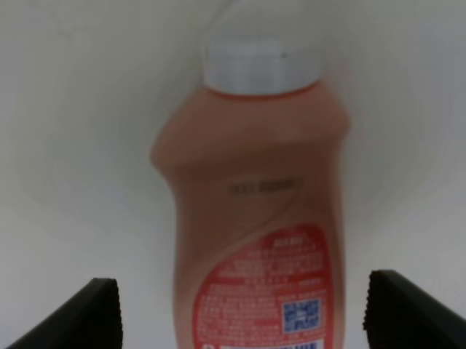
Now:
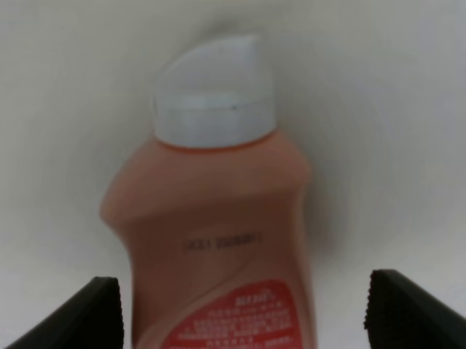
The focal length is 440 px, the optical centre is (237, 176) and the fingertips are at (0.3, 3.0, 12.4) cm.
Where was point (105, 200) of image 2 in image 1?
[156, 144]
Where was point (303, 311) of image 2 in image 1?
[334, 256]
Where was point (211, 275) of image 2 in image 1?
[253, 219]
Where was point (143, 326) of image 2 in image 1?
[187, 265]
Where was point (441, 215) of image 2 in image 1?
out of view
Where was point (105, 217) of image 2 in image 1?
[155, 160]
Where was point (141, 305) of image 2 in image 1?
[185, 246]
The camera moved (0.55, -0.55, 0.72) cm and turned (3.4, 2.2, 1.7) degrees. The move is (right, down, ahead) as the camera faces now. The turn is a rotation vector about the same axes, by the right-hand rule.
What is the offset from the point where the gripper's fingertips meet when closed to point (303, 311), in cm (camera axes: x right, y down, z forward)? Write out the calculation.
Match in image 1: (334, 256)
Lens distortion: small
Corrected for the turn = (334, 256) rotated by (-3.4, -2.2, -1.7) degrees = (320, 280)
Disparity in y = 280 - 311 = -31 px
Pixels from centre = 280 - 176 = 104 px
Depth = (focal length * move down - pixels from centre * move ahead) / disparity = (440 * (-0.55) - 104 * 0.72) / (-31) = (-242 - 74.88) / (-31) = -316.88 / (-31) = 10.2 cm
Right of the camera = (x - centre x) * depth / focal length = (303 - 237) * 10.2 / 440 = 1.5 cm
Down from the camera = (y - centre y) * depth / focal length = (311 - 176) * 10.2 / 440 = 3.1 cm
Offset = (right, down, depth) - fingertips = (1.5, 3.1, 10.2) - (0.3, 3.0, 12.4) = (1.2, 0.1, -2.2) cm
Between the fingers? yes
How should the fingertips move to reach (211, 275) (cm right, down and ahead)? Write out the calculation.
Match in image 1: (253, 219)
Lens distortion: small
Corrected for the turn = (253, 219) rotated by (-3.4, -2.2, -1.7) degrees = (238, 245)
Disparity in y = 245 - 275 = -30 px
Pixels from centre = 245 - 176 = 69 px
Depth = (focal length * move down - pixels from centre * move ahead) / disparity = (440 * (-0.55) - 69 * 0.72) / (-30) = (-242 - 49.68) / (-30) = -291.68 / (-30) = 9.7 cm
Right of the camera = (x - centre x) * depth / focal length = (211 - 237) * 9.7 / 440 = -0.6 cm
Down from the camera = (y - centre y) * depth / focal length = (275 - 176) * 9.7 / 440 = 2.2 cm
Offset = (right, down, depth) - fingertips = (-0.6, 2.2, 9.7) - (0.3, 3.0, 12.4) = (-0.9, -0.8, -2.7) cm
Between the fingers? no
